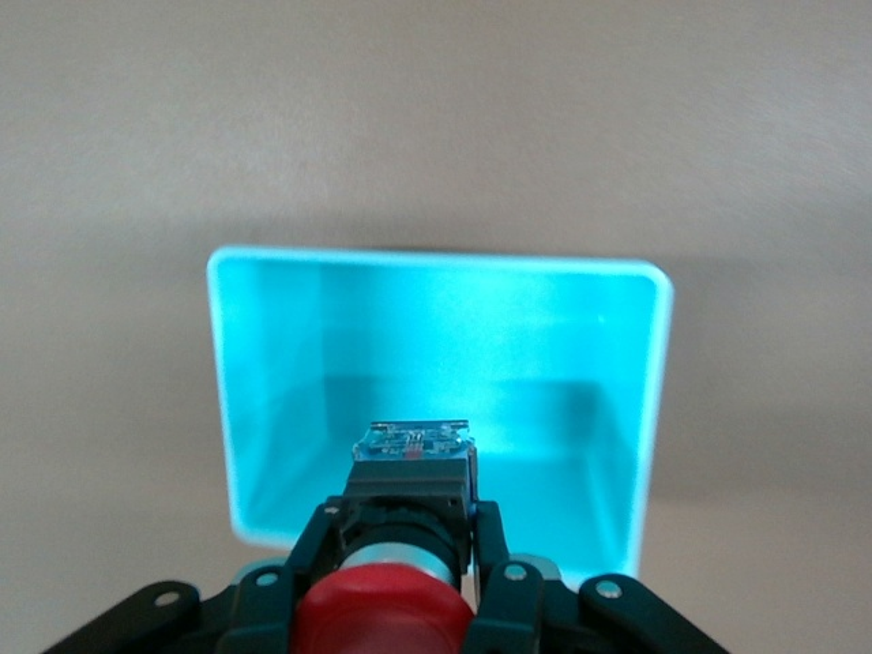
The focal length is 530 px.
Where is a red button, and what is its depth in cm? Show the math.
Position in the image: (384, 615)
Opposite edges: (299, 606), (468, 606)
Span in pixels = 468 − 299 = 169 px
Physical span ≈ 3.2 cm
Depth = focal length × physical span ÷ span in pixels = 530 × 3.2 ÷ 169 = 10.0 cm
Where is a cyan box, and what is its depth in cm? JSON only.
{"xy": [545, 342], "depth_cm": 22.5}
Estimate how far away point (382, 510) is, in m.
0.127
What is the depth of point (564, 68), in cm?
19.9
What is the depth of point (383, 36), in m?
0.208
